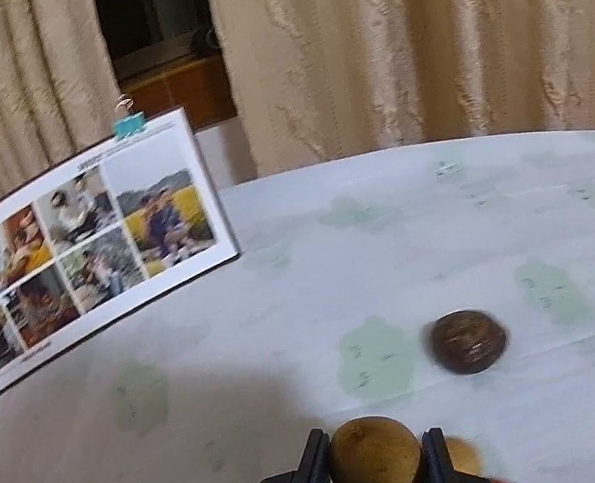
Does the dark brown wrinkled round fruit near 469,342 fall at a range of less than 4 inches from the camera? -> no
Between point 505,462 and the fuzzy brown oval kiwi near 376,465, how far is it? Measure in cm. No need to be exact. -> 10 centimetres
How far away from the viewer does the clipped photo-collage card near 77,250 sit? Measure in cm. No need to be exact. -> 33 centimetres
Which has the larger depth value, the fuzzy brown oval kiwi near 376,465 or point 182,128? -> point 182,128
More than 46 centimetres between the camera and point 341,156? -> yes
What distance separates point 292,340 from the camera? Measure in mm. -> 267 millimetres
